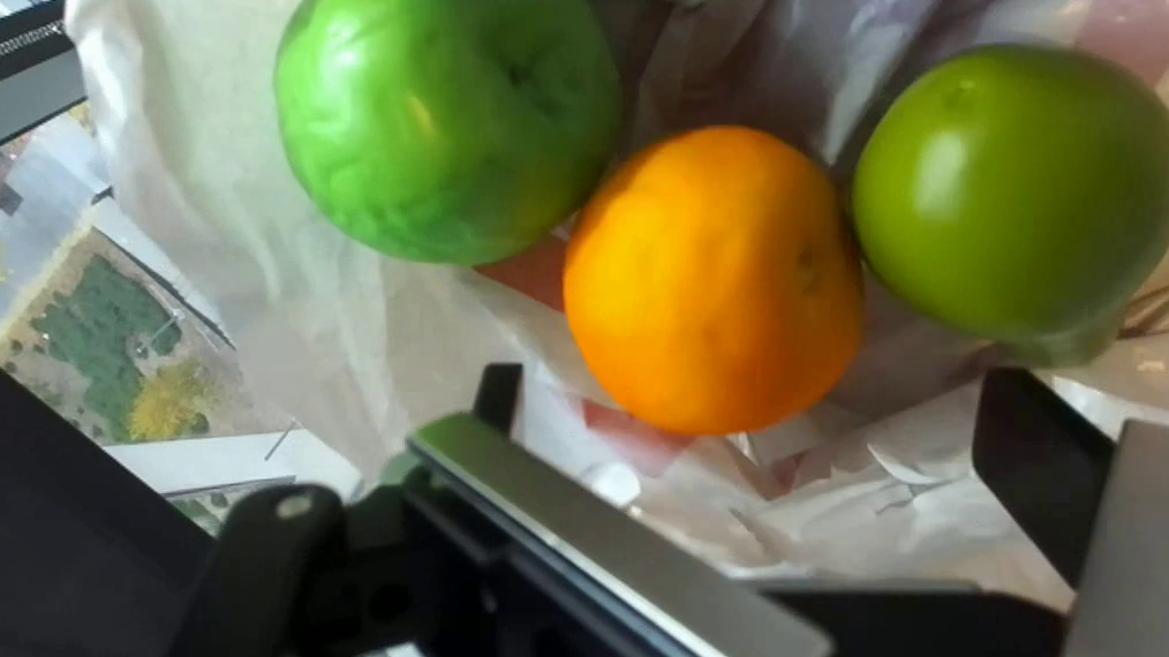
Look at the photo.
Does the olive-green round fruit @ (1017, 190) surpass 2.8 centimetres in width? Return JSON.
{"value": true}
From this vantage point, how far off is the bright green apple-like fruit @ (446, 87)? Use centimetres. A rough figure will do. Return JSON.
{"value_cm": 15}
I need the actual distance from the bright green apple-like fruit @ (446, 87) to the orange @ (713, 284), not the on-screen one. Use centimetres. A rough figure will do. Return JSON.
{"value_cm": 6}
